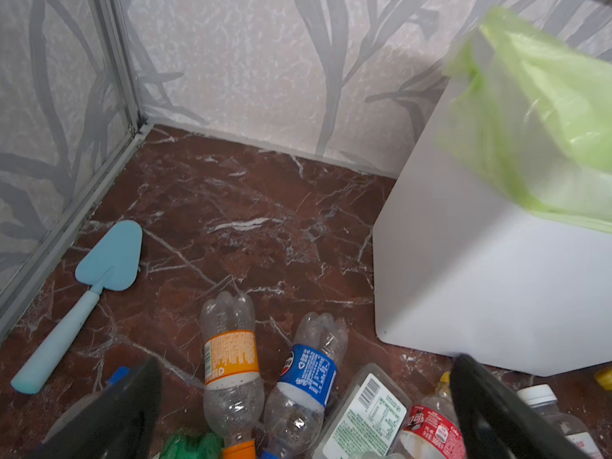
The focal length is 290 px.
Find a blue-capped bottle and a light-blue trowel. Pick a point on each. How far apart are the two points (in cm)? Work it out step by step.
Blue-capped bottle: pixel (295, 409), depth ≈ 29.5 cm
Light-blue trowel: pixel (106, 269), depth ≈ 38.1 cm
Gap across the image ≈ 27.4 cm
Depth gap = 38.1 − 29.5 = 8.6 cm
Straight-line distance = √(gap across the image² + depth gap²) = √(27.4² + 8.6²) = 28.7 cm
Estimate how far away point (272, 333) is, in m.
0.39
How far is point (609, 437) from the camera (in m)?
0.40
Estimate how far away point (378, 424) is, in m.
0.31
